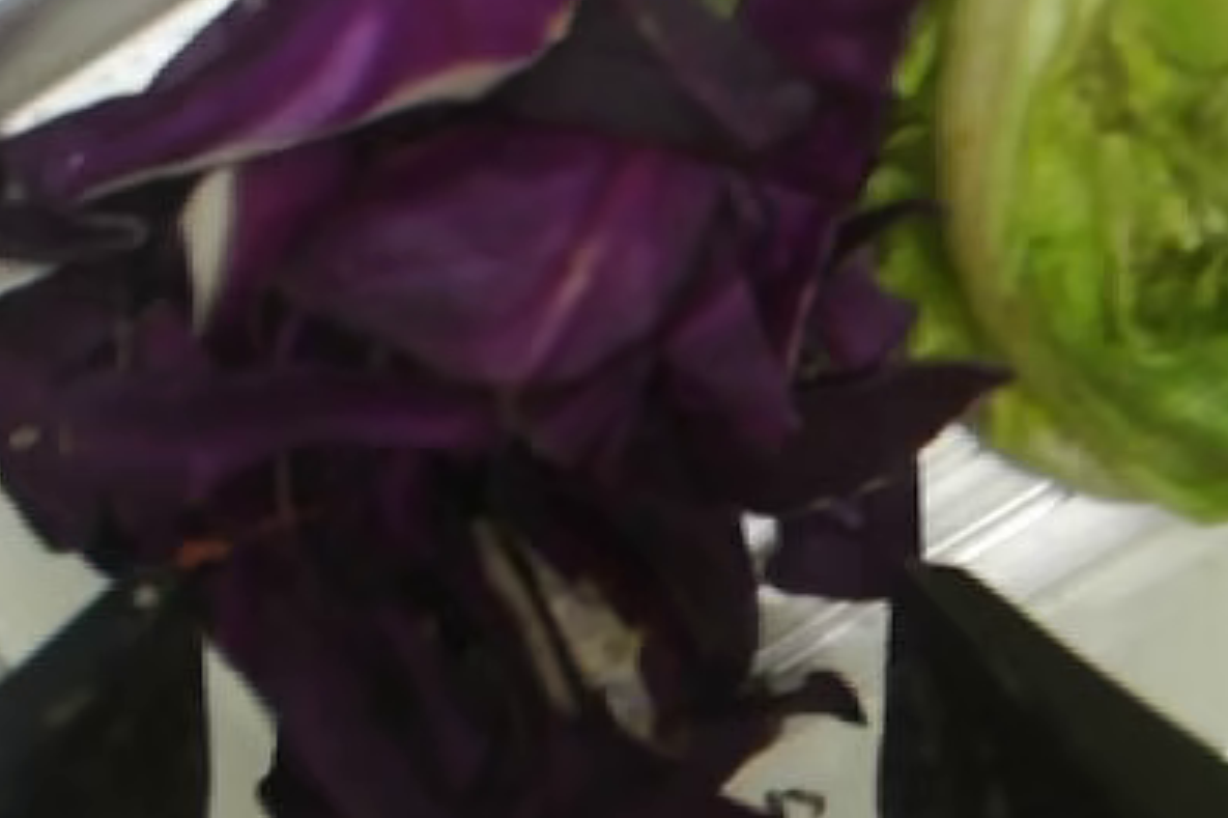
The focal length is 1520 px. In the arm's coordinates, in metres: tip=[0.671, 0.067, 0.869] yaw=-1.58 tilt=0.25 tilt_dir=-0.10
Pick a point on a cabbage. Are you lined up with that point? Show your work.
Cabbage: at (1210, 119)
Going straight down, the gripper lands at: (530, 524)
Error right in the image ~ 0.078 m
Error up in the image ~ 0.044 m
Image right, in the arm's axes = (cos(yaw), sin(yaw)) = (cos(-1.58), sin(-1.58)) = (-0.009, -1.000)
Image up, in the arm's axes = (-sin(yaw), cos(yaw)) = (1.000, -0.009)
Move = error right * image right + error up * image up = 0.078 * (-0.009, -1.000) + 0.044 * (1.000, -0.009) = (0.043, -0.078) m
Goal = tip + move = (0.671, 0.067) + (0.043, -0.078) = (0.714, -0.011) m
Distance to move = sqrt(0.043**2 + (-0.078)**2) = 0.089 m
Lined up (within 0.02 m)? 0.089 >= 0.02, so no
